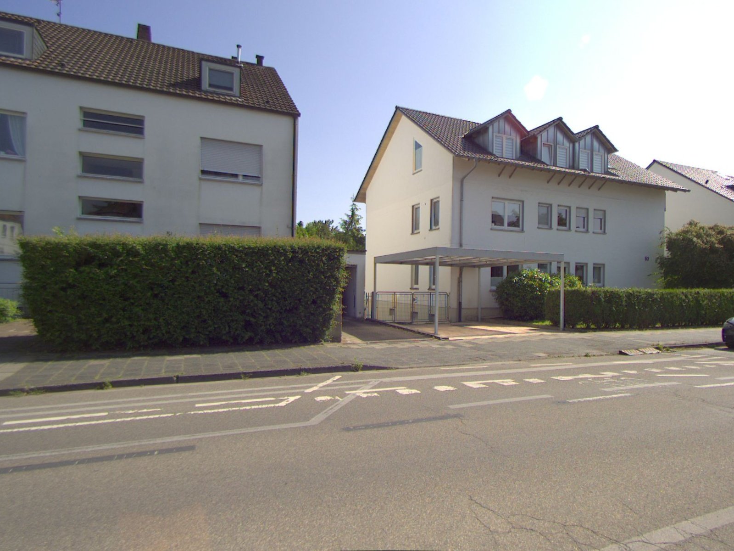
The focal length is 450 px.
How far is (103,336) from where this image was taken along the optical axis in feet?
31.7

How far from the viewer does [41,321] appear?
908 centimetres

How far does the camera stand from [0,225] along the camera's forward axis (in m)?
14.5

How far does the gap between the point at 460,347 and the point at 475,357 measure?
98 cm

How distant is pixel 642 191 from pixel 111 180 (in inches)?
1007

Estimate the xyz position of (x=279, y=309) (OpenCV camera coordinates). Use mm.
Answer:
(-2035, 773, 10751)

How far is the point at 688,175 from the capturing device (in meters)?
29.9

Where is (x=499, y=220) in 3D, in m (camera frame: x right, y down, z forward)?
(7.20, -2.87, 24.07)

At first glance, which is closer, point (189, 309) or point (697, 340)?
point (189, 309)

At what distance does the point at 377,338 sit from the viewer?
38.0ft

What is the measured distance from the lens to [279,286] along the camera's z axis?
35.1 feet

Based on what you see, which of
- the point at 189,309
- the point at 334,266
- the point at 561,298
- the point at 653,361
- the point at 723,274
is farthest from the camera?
the point at 723,274

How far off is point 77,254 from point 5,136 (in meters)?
12.2

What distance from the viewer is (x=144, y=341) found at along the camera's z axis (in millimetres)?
9626

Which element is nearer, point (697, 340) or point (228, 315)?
point (228, 315)

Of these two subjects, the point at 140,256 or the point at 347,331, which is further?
the point at 347,331

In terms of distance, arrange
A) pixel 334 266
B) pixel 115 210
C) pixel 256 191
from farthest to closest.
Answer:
pixel 115 210 → pixel 256 191 → pixel 334 266

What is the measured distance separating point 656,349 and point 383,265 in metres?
17.2

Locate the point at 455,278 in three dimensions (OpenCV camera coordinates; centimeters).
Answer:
(399, 10, 2000)

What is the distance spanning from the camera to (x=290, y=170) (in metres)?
17.3

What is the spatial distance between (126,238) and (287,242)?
10.6 ft

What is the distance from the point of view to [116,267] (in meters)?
9.37

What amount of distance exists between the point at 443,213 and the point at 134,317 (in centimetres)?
1395
